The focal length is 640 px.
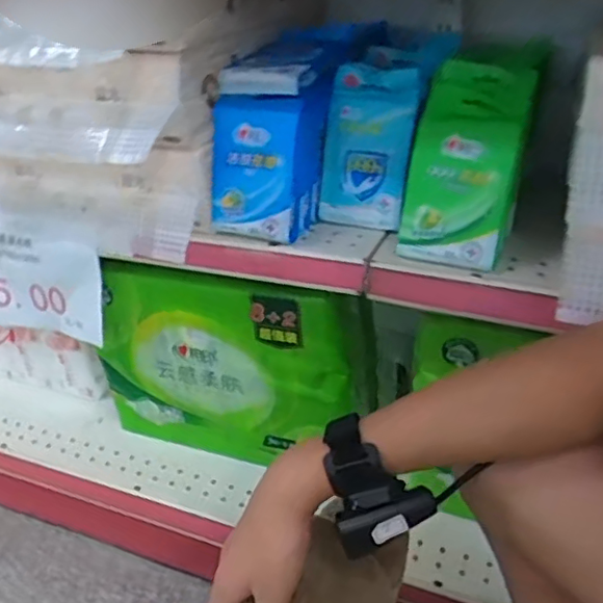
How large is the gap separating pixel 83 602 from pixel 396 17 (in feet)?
2.971

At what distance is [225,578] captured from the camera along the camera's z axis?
16.95 inches

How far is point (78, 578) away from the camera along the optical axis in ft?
3.056

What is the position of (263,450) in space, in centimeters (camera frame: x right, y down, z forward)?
(-4.8, 18.8, 80.2)

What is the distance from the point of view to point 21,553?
38.37 inches

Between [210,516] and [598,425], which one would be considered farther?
[210,516]

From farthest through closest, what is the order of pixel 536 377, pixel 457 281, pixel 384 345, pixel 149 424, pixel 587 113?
1. pixel 149 424
2. pixel 384 345
3. pixel 457 281
4. pixel 587 113
5. pixel 536 377

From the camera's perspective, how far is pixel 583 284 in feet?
1.615

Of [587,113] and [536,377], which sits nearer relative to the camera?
[536,377]

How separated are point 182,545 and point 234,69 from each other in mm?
589

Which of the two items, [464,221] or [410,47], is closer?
[464,221]

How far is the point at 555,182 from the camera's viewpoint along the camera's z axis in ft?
2.629

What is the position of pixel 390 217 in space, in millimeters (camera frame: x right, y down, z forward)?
(86, -81, 615)

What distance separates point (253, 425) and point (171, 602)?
1.026 ft

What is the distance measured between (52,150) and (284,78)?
0.754 ft

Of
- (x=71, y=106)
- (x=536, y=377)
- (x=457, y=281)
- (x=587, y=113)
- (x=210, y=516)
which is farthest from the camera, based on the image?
(x=210, y=516)

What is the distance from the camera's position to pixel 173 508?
79.0 centimetres

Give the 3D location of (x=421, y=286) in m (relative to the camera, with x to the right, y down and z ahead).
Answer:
(0.104, -0.013, 0.552)

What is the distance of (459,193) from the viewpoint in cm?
54.8

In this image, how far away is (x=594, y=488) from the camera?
0.405m

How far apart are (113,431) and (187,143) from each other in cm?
47.7

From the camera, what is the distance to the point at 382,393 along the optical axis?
2.391ft

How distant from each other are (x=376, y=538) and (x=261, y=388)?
0.340 m
